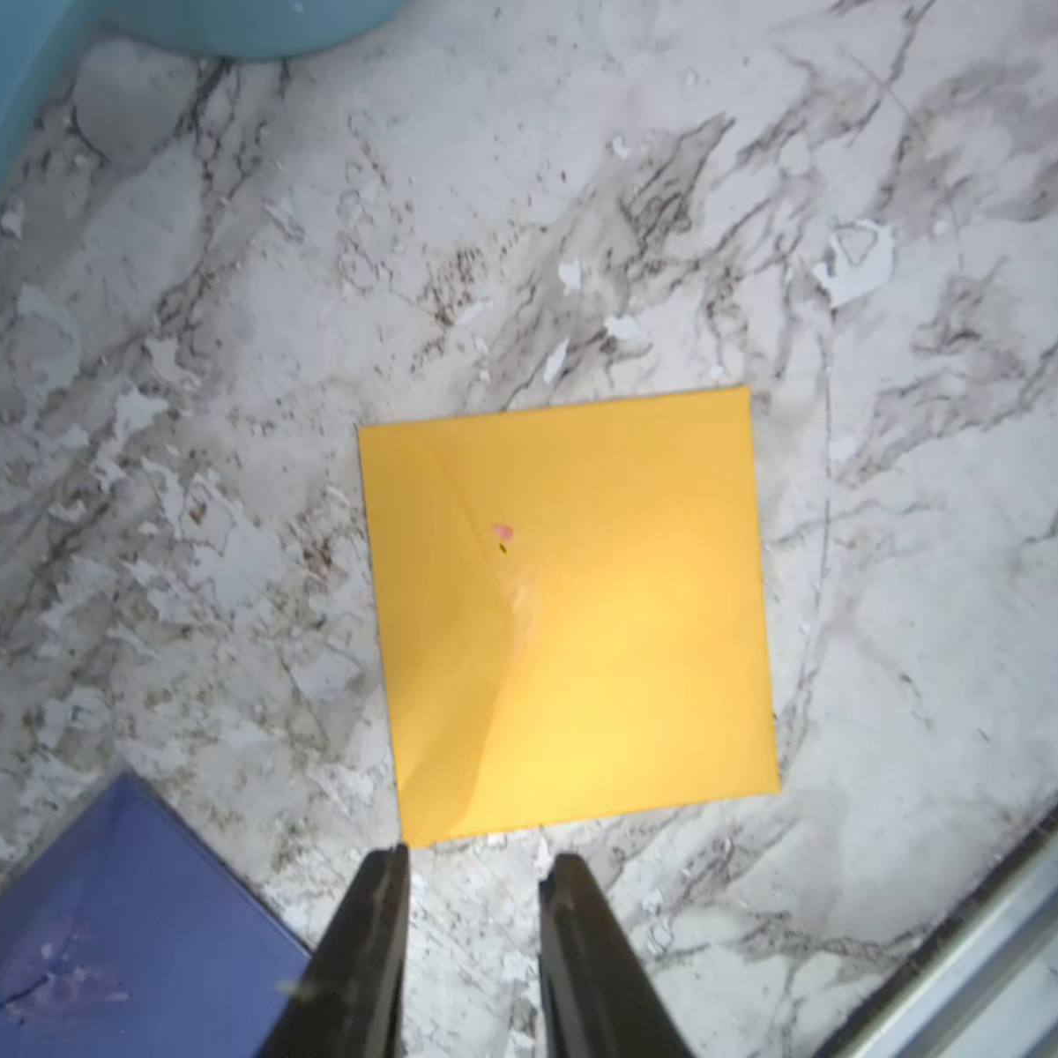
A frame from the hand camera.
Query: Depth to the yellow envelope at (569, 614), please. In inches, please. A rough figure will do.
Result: 7 in
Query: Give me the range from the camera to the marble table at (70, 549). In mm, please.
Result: 159 mm
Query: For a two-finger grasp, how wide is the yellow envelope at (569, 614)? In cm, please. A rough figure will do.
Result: 11 cm
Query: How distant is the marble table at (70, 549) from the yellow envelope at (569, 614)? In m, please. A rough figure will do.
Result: 0.14 m
